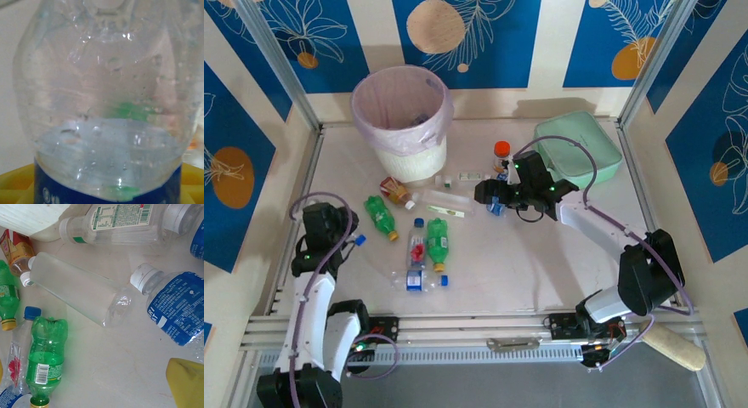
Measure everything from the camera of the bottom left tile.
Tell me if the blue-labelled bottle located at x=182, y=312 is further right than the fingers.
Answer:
Yes
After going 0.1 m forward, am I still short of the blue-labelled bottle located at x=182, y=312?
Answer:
No
